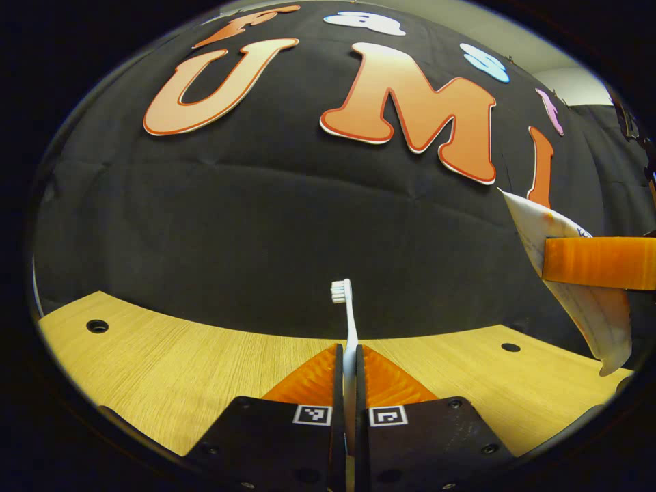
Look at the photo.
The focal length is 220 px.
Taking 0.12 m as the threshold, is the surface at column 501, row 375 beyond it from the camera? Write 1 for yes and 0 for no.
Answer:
1
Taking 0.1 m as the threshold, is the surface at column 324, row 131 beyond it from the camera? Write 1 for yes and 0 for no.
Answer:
1
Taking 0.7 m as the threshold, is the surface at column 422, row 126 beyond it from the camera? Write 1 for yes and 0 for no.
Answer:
0
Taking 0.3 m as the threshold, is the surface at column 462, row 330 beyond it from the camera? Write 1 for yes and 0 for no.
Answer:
1
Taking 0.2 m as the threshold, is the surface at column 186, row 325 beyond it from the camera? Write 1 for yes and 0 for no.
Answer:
1
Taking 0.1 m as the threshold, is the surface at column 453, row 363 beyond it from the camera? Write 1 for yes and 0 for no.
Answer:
1
